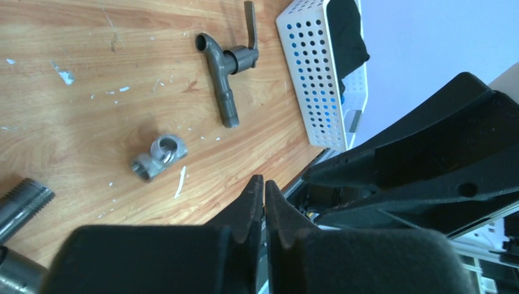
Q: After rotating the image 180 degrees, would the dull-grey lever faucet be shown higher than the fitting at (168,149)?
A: No.
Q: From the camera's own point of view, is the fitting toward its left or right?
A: Left.
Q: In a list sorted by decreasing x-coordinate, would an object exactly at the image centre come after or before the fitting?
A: Before.
